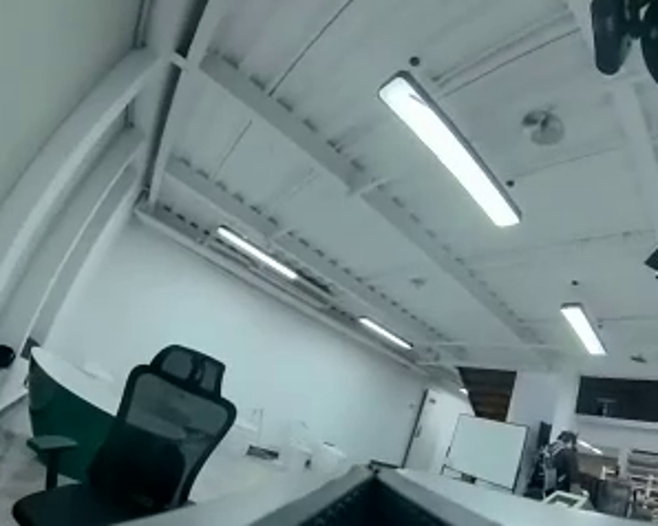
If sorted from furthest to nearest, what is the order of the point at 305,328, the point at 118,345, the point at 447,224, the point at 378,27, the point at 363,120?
the point at 305,328 > the point at 118,345 > the point at 447,224 > the point at 363,120 > the point at 378,27

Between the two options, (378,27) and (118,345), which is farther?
(118,345)

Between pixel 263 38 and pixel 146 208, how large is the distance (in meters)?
3.329

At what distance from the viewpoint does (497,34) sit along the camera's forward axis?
4.151 ft

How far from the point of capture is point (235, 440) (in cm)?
423.7

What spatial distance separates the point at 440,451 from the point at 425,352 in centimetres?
171.1

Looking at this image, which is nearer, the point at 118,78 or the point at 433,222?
the point at 118,78

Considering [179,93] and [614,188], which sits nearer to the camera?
[614,188]

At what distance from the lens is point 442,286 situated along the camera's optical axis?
11.752 ft

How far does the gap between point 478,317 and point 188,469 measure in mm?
3690

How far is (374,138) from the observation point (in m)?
2.193

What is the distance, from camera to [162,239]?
4.482 meters

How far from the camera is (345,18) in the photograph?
1.524 meters

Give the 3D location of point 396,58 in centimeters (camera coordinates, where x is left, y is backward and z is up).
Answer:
(-32.6, -161.5, 107.7)

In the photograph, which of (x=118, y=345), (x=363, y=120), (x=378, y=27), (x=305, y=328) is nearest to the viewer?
(x=378, y=27)

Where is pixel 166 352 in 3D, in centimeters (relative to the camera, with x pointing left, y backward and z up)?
(70.3, -134.4, -36.7)

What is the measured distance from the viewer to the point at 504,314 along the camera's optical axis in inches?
137.03

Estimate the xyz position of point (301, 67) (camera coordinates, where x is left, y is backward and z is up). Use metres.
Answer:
(0.181, -1.907, 1.174)

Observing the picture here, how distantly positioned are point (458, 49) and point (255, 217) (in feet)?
9.309

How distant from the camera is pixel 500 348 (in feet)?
14.154

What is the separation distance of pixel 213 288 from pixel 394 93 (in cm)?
394.8

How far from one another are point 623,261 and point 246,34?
3.031 metres

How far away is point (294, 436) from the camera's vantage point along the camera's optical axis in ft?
14.892
